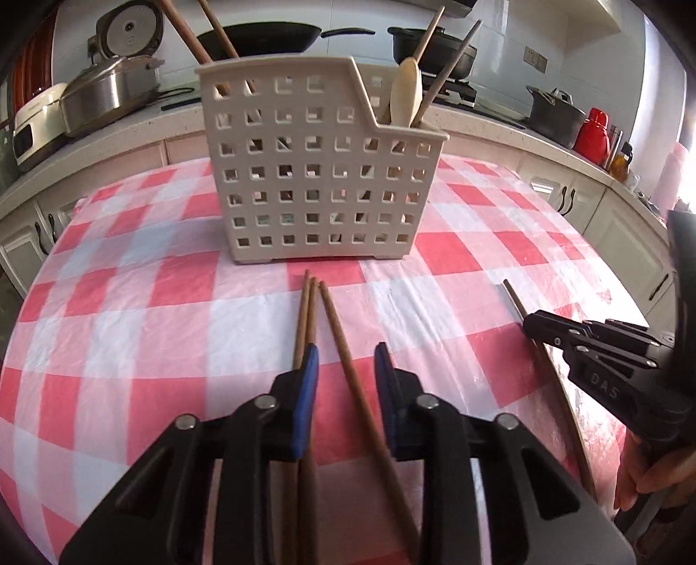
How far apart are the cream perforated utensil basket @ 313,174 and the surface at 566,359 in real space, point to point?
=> 20.7 cm.
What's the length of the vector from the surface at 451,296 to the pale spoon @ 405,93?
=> 15.5 cm.
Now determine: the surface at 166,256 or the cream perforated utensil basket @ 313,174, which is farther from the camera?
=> The surface at 166,256.
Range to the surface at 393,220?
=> 18.7 cm.
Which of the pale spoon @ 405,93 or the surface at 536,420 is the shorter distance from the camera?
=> The surface at 536,420.
